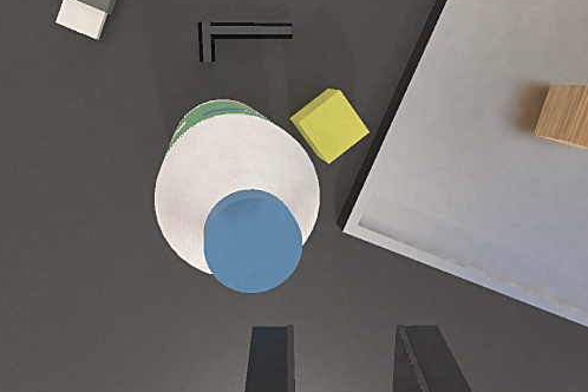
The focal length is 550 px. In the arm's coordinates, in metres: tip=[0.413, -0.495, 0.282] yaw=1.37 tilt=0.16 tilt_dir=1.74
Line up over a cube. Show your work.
Cube: pixel (582, 117)
Spot straight below the gripper: (258, 188)
Error right in the picture ≈ 0.210 m
Error up in the picture ≈ 0.050 m
Picture right, in the arm's axes = (cos(yaw), sin(yaw)) = (cos(1.37), sin(1.37)) = (0.199, 0.980)
Picture up, in the arm's axes = (-sin(yaw), cos(yaw)) = (-0.980, 0.199)
Move = error right × picture right + error up × picture up = 0.210 × (0.199, 0.980) + 0.050 × (-0.980, 0.199) = (-0.007, 0.216) m
Target = tip + move = (0.413, -0.495) + (-0.007, 0.216) = (0.406, -0.279) m
Distance to move = √((-0.007)² + 0.216²) = 0.216 m
Lined up to begin with (within 0.02 m)? 0.216 ≥ 0.02, so no
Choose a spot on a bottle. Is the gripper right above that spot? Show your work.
Bottle: pixel (243, 220)
Spot straight below the gripper: (258, 188)
Error right in the picture ≈ -0.025 m
Error up in the picture ≈ 0.035 m, ignoring height (the point only appears below the landing spot because of the viewpoint)
Picture right, in the arm's axes = (cos(yaw), sin(yaw)) = (cos(1.37), sin(1.37)) = (0.199, 0.980)
Picture up, in the arm's axes = (-sin(yaw), cos(yaw)) = (-0.980, 0.199)
Move = error right × picture right + error up × picture up = -0.025 × (0.199, 0.980) + 0.035 × (-0.980, 0.199) = (-0.039, -0.018) m
Target = tip + move = (0.413, -0.495) + (-0.039, -0.018) = (0.374, -0.513) m
Distance to move = √((-0.039)² + (-0.018)²) = 0.043 m
Lined up (within 0.02 m)? 0.043 ≥ 0.02, so no
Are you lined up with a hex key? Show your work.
Hex key: pixel (237, 32)
Spot straight below the gripper: (258, 188)
Error right in the picture ≈ -0.013 m
Error up in the picture ≈ 0.102 m
Picture right, in the arm's axes = (cos(yaw), sin(yaw)) = (cos(1.37), sin(1.37)) = (0.199, 0.980)
Picture up, in the arm's axes = (-sin(yaw), cos(yaw)) = (-0.980, 0.199)
Move = error right × picture right + error up × picture up = -0.013 × (0.199, 0.980) + 0.102 × (-0.980, 0.199) = (-0.103, 0.008) m
Target = tip + move = (0.413, -0.495) + (-0.103, 0.008) = (0.310, -0.487) m
Distance to move = √((-0.103)² + 0.008²) = 0.103 m
Lined up (within 0.02 m)? 0.103 ≥ 0.02, so no
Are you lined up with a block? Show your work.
Block: pixel (330, 124)
Spot straight below the gripper: (258, 188)
Error right in the picture ≈ 0.042 m
Error up in the picture ≈ 0.046 m
Picture right, in the arm's axes = (cos(yaw), sin(yaw)) = (cos(1.37), sin(1.37)) = (0.199, 0.980)
Picture up, in the arm's axes = (-sin(yaw), cos(yaw)) = (-0.980, 0.199)
Move = error right × picture right + error up × picture up = 0.042 × (0.199, 0.980) + 0.046 × (-0.980, 0.199) = (-0.037, 0.050) m
Target = tip + move = (0.413, -0.495) + (-0.037, 0.050) = (0.376, -0.445) m
Distance to move = √((-0.037)² + 0.050²) = 0.062 m
Lined up (within 0.02 m)? 0.062 ≥ 0.02, so no
